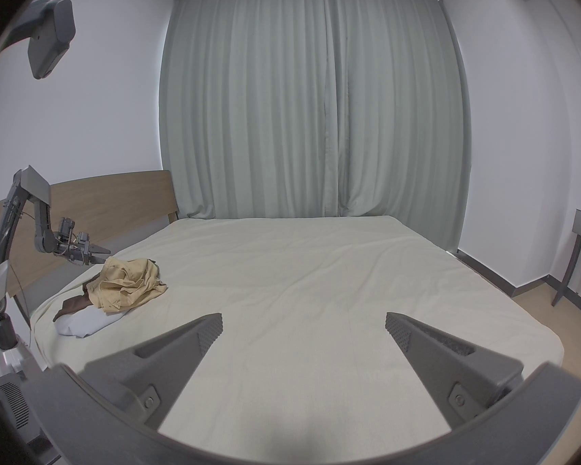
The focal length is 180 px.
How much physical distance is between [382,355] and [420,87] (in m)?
1.835

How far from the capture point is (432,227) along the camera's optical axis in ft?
4.396

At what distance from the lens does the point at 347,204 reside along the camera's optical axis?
1.424 meters

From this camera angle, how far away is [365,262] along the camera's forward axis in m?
0.707

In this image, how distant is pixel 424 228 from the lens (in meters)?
1.357

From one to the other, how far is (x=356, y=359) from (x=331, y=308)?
16.8cm

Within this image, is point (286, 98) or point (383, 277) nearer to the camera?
point (383, 277)

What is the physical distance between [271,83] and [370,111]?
82.2 cm

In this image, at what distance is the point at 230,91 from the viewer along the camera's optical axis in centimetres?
114.7

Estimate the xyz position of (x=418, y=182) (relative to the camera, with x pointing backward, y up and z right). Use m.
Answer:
(-1.252, 0.424, 1.096)

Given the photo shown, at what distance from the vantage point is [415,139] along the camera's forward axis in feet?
3.699

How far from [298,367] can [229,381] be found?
147mm

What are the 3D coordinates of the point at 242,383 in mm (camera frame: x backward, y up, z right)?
(-284, -303, -101)

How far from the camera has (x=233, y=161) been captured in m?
1.362

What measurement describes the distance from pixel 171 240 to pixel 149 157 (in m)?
0.844

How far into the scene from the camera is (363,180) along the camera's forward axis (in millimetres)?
1312

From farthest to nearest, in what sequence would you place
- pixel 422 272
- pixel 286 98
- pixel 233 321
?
pixel 286 98 → pixel 422 272 → pixel 233 321

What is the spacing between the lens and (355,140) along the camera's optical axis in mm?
1218

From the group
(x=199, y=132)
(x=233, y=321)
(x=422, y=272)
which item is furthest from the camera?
(x=199, y=132)

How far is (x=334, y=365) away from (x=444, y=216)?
1707mm

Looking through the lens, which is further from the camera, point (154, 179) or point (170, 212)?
point (170, 212)

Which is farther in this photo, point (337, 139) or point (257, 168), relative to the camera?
point (257, 168)

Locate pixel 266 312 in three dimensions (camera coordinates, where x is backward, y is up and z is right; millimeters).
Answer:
(-478, -227, -71)
